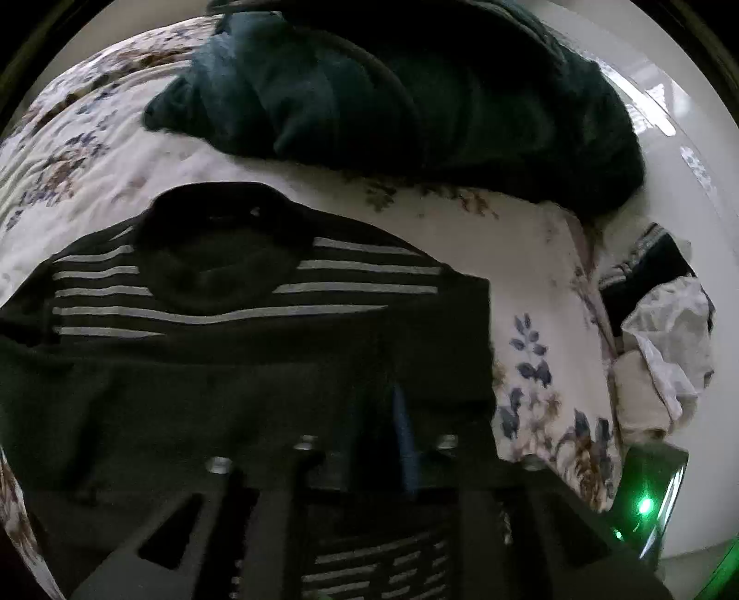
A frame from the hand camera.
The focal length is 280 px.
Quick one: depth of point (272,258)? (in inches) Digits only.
8.1
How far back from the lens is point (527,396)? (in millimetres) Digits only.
233
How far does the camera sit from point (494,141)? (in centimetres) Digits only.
23.2
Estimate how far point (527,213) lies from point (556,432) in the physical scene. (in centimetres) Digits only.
28.9
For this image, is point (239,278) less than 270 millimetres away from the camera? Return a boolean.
True
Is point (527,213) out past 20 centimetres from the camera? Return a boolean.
True
